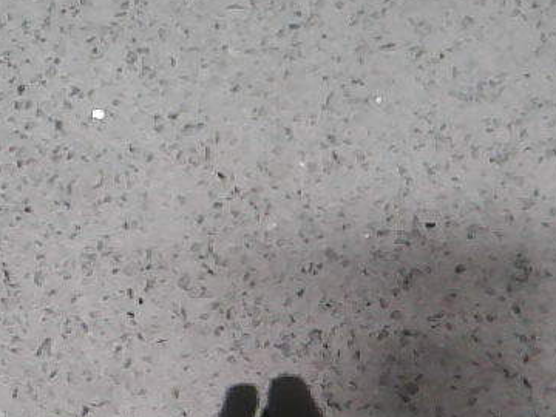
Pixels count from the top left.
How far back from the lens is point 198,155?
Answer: 21.6 cm
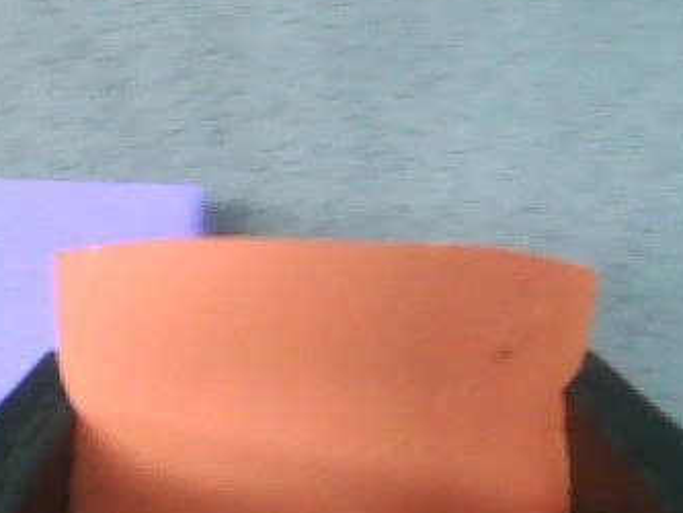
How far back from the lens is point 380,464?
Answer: 9.9 cm
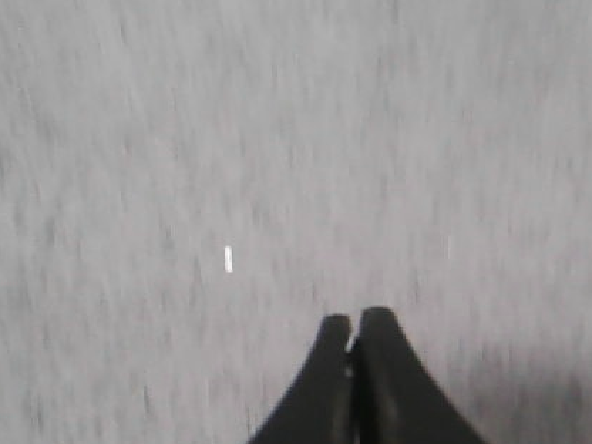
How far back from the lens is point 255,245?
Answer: 25.5 cm
